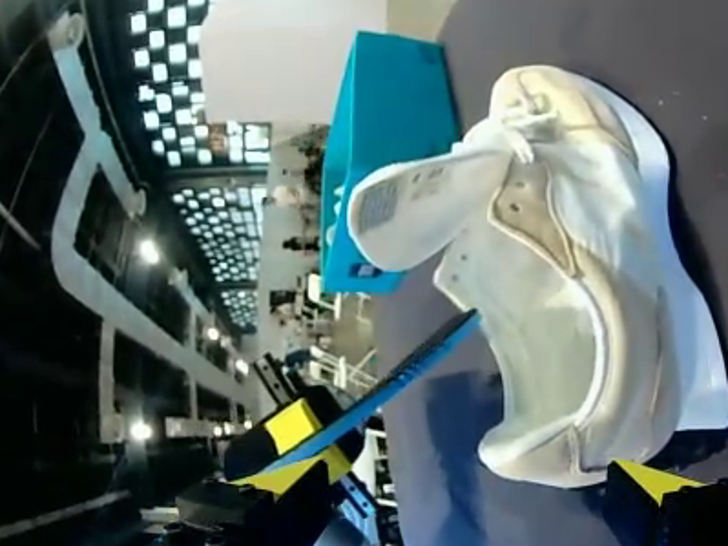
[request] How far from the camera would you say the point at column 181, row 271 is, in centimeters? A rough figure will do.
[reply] The point at column 181, row 271 sits about 776 centimeters away.
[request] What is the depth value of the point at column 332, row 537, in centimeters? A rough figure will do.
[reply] About 36 centimeters from the camera.
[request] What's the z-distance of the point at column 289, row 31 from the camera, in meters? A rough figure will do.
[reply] Its depth is about 4.80 meters.
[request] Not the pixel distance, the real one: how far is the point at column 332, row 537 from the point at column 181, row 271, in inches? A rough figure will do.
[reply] It's about 331 inches.
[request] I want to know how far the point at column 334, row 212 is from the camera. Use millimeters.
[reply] The camera is 800 millimeters from the point at column 334, row 212.
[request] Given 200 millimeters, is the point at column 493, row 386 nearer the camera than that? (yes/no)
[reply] No
